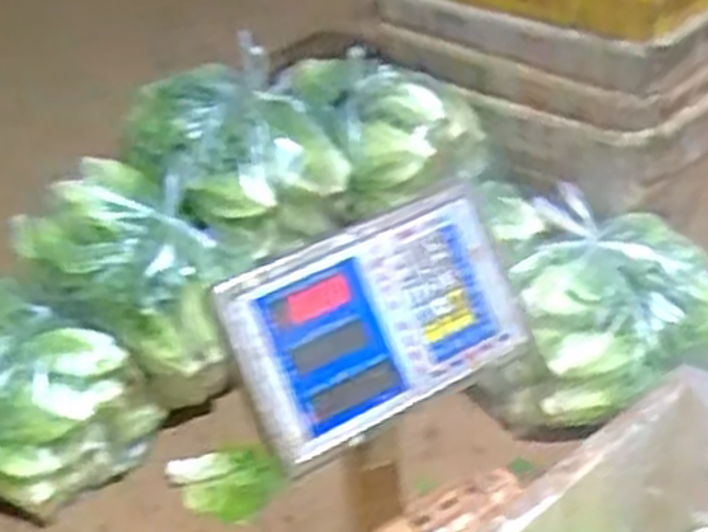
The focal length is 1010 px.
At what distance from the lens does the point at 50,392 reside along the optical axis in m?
1.52

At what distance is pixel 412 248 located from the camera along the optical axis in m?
0.78

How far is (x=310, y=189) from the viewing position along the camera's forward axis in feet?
5.79

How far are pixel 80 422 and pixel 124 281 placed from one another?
0.23 metres

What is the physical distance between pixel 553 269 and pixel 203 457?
660 mm

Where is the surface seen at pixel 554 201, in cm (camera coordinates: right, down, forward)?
(36.0, -11.5, 181.5)

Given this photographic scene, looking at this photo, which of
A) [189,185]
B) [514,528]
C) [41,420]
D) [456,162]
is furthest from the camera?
[456,162]

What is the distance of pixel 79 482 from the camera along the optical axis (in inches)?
63.23

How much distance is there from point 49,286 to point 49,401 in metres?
0.20

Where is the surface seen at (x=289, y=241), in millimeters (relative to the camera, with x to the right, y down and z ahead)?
(-114, -44, 1778)

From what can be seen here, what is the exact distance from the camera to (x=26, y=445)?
153.3cm

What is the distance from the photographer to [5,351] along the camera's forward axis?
1602mm

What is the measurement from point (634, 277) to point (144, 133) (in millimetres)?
872

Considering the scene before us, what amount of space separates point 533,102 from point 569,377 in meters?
0.51

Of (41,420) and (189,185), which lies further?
(189,185)

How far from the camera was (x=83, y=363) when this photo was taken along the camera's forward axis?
155.4cm

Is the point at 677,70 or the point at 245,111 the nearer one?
the point at 245,111

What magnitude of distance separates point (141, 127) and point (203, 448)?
0.57 m

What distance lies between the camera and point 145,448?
65.02 inches

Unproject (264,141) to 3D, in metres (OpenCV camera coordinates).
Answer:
(-0.149, -0.209, 1.692)

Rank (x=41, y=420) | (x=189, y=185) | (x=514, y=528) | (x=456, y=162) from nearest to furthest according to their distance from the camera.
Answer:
(x=514, y=528) < (x=41, y=420) < (x=189, y=185) < (x=456, y=162)

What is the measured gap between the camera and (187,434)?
169.2 cm

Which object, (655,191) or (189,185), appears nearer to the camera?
(189,185)
